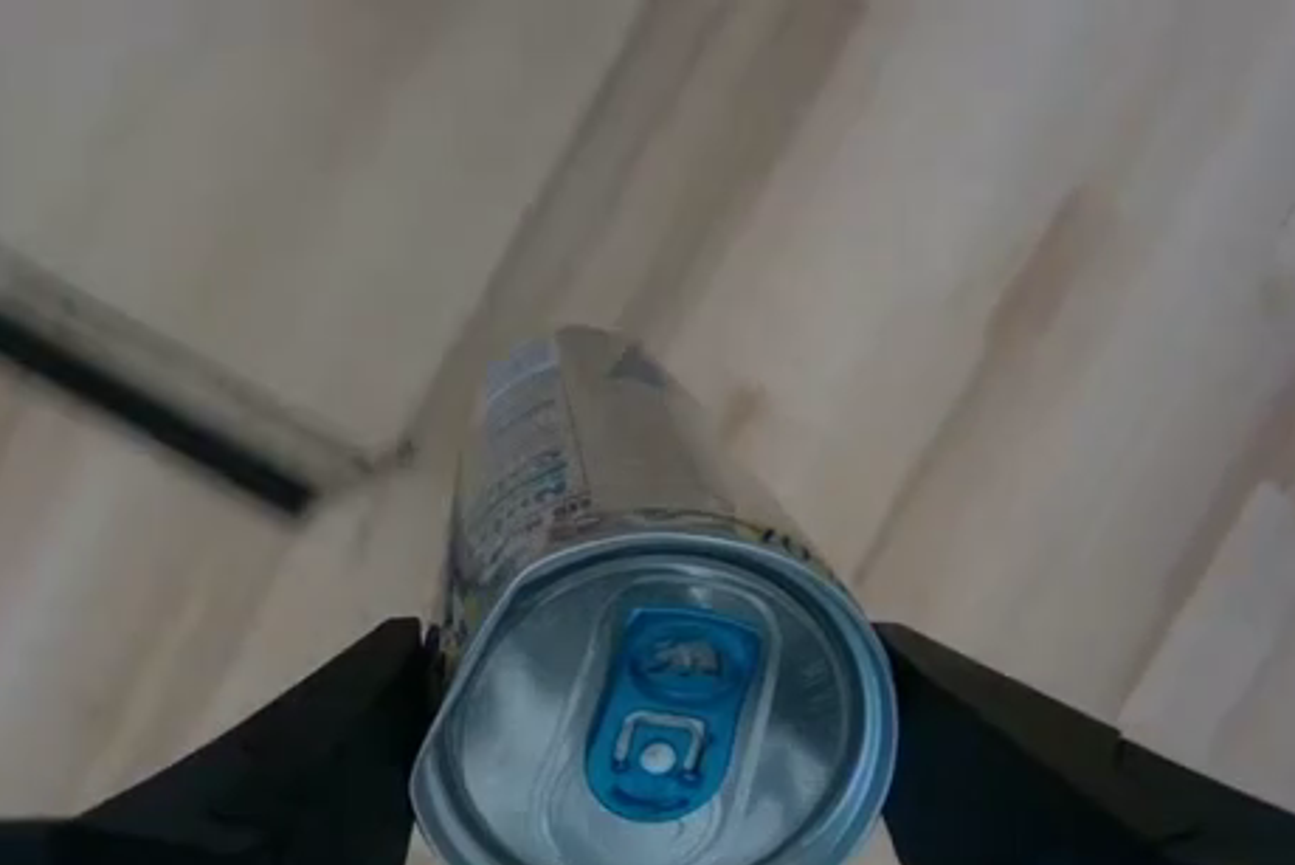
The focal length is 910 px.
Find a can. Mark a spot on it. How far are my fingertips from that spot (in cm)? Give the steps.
Where the fingertips would meet: at (668, 676), depth ~ 11.0 cm
Can: at (648, 784), depth ~ 9.6 cm
Ahead = object depth - fingertip depth = 9.6 - 11.0 = -1.4 cm
Right of the fingertips ~ -0.3 cm
Down from the fingertips ~ 0.9 cm
Distance = sqrt(ahead**2 + right**2 + down**2) = sqrt((-1.4)**2 + (-0.3)**2 + 0.9**2) = 1.7 cm
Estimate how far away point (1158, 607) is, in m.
0.39
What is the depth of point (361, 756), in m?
0.07
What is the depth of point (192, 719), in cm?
36.3
